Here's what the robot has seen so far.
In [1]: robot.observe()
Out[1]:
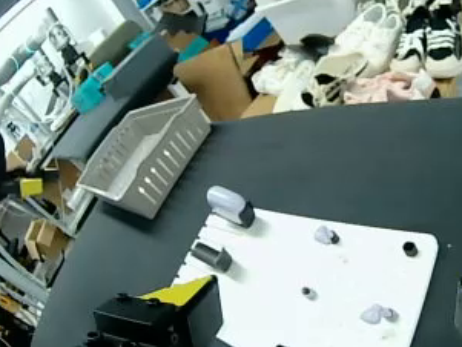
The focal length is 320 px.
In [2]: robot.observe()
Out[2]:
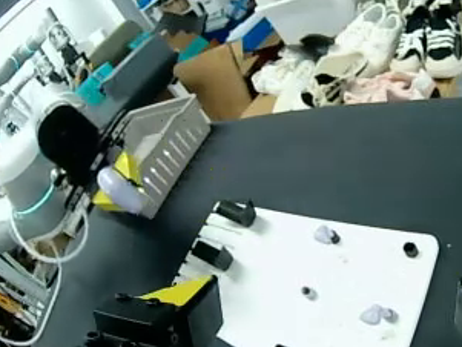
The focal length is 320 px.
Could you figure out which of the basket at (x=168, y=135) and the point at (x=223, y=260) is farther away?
basket at (x=168, y=135)
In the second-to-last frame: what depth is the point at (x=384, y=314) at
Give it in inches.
8.5
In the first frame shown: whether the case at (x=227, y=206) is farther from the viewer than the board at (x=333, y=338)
yes
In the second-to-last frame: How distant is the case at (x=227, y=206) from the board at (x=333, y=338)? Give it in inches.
7.2
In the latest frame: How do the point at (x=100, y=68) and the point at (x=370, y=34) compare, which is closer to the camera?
point at (x=370, y=34)
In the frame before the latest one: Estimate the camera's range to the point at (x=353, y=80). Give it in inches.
31.0
